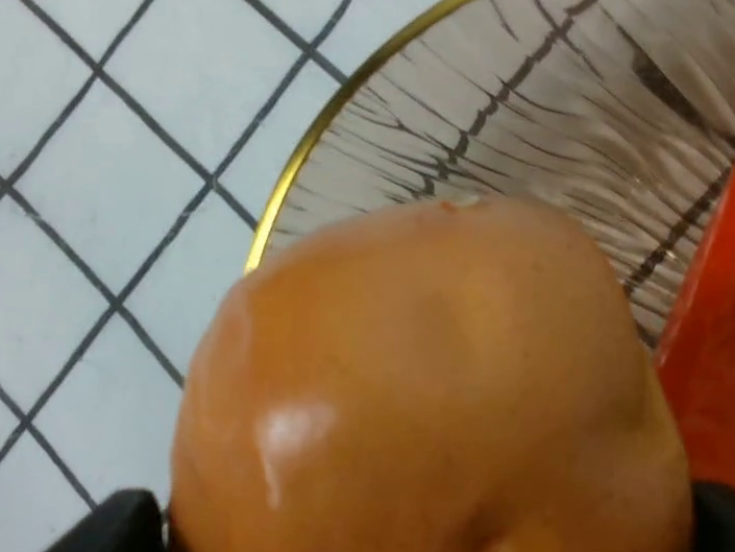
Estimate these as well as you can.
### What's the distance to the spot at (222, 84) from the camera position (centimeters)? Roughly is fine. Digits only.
24

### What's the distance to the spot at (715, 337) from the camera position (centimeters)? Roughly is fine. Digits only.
16

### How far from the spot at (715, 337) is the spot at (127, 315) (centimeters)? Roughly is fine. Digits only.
15

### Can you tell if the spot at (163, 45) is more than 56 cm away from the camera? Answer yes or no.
no

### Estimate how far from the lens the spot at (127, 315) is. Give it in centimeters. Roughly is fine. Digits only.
24

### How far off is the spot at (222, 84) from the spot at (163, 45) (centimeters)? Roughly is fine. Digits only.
2

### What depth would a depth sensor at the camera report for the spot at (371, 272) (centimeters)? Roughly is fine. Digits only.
9

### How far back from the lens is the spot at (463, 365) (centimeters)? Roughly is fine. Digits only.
8

